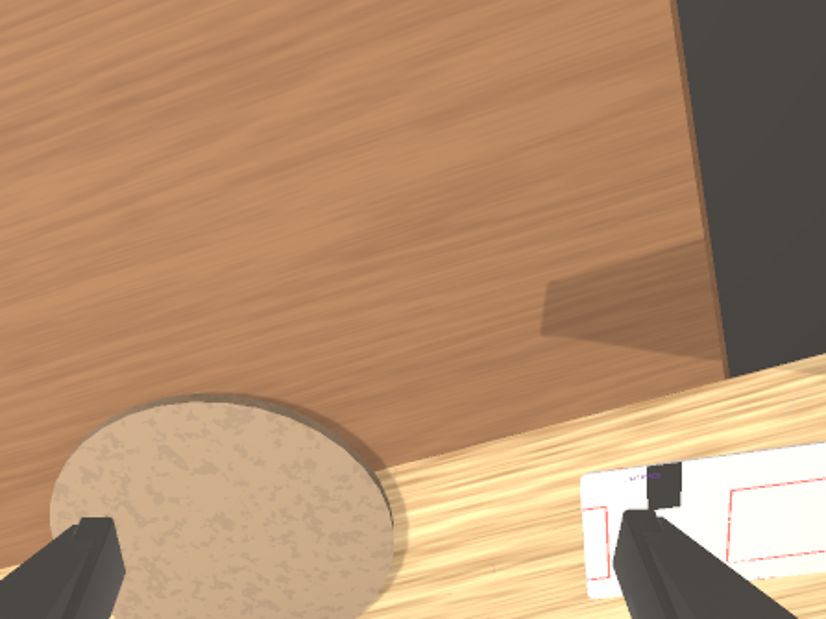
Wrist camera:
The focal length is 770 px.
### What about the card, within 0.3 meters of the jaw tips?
Yes

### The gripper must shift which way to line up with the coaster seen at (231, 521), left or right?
Left

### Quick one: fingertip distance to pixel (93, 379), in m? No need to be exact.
0.11 meters

